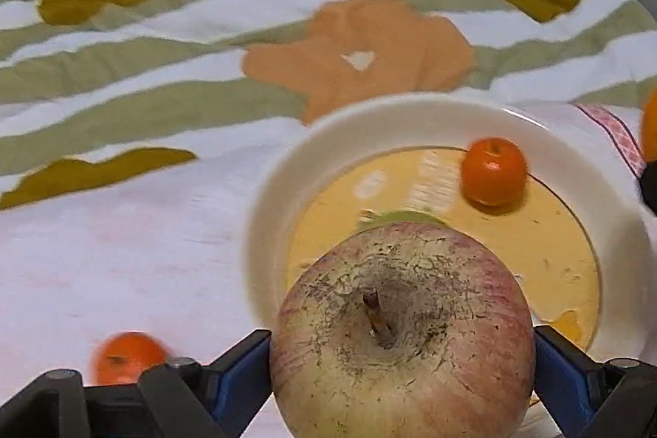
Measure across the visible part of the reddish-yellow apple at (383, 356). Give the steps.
Actual span ~ 6.3 cm
Edge pixels: (270, 356), (534, 356)
Apparent span = 534 - 270 = 264 px
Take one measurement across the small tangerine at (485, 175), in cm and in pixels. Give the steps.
Actual span ~ 3.6 cm
Edge pixels: (460, 175), (528, 175)
Apparent span = 528 - 460 = 68 px
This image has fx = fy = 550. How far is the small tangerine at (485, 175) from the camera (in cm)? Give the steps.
Distance = focal length * actual span / apparent span = 550 * 3.6 / 68 = 29.1 cm
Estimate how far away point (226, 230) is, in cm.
28.3
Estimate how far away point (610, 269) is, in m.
0.267
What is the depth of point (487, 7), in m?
0.714
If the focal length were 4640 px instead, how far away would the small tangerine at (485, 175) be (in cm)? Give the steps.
Distance = focal length * actual span / apparent span = 4640 * 3.6 / 68 = 245.6 cm
